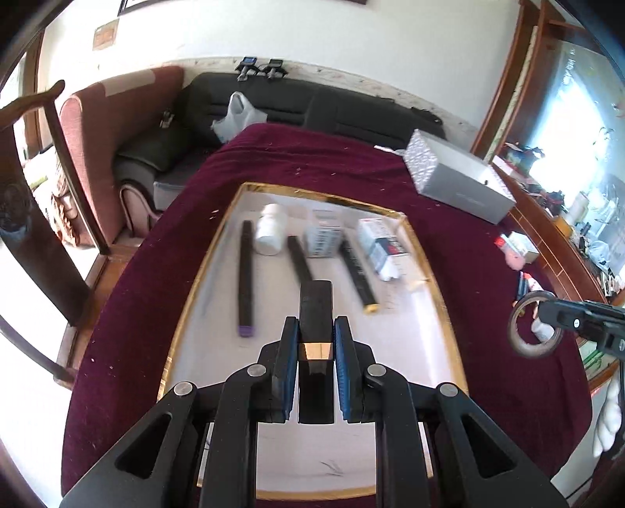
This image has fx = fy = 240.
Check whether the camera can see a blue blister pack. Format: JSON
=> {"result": false}
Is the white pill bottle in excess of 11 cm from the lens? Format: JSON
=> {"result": true}
